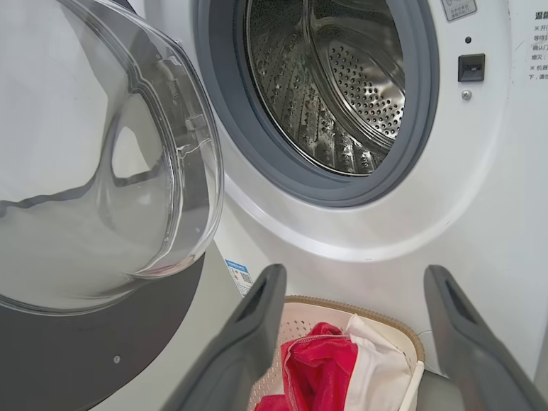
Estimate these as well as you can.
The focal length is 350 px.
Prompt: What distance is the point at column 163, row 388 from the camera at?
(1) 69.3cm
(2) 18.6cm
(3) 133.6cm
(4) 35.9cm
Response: (1)

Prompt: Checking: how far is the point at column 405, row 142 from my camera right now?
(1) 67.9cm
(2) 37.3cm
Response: (2)

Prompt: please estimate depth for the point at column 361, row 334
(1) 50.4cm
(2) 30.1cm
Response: (1)

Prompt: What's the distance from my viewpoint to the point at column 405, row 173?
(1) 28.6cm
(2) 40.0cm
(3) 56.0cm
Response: (2)

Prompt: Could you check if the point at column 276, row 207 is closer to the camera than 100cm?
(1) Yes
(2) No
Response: (1)

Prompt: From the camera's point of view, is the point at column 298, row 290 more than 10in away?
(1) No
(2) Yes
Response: (2)

